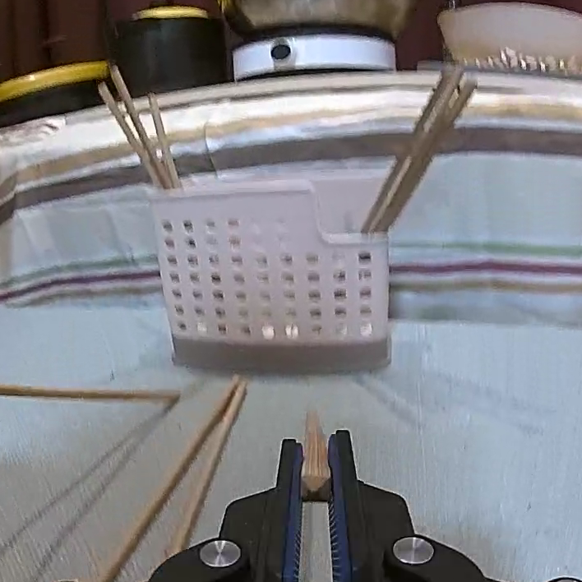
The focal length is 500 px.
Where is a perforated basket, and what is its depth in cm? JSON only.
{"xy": [273, 283], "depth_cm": 38.0}
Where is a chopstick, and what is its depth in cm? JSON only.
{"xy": [117, 561], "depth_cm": 21.7}
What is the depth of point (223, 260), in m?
0.379
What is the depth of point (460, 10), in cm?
52.6
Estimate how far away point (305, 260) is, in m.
0.369
